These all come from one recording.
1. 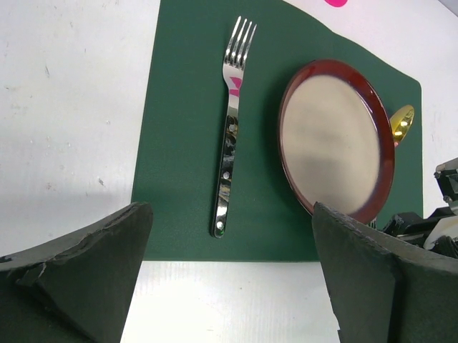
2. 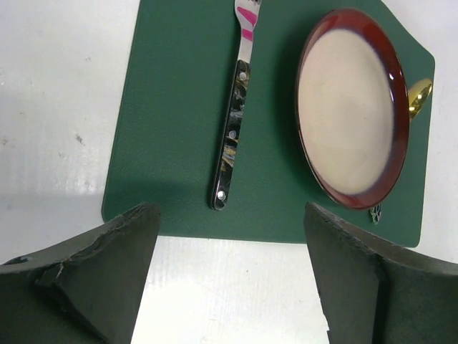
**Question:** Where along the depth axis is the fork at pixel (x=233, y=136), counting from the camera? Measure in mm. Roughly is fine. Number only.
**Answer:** 213

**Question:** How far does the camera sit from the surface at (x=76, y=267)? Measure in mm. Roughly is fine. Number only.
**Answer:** 73

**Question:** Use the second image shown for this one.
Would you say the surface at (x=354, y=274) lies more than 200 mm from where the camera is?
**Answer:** no

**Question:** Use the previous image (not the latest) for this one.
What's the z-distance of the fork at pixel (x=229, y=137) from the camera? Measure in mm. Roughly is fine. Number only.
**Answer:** 269

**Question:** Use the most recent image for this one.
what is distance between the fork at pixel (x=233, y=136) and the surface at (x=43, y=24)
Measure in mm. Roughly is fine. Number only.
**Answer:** 133

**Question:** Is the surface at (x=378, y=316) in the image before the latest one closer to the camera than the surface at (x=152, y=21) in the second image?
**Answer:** yes

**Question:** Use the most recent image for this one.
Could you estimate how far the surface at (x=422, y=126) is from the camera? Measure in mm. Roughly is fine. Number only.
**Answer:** 422

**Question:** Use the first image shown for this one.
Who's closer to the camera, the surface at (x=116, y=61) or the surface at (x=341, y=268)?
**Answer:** surface at (x=341, y=268)

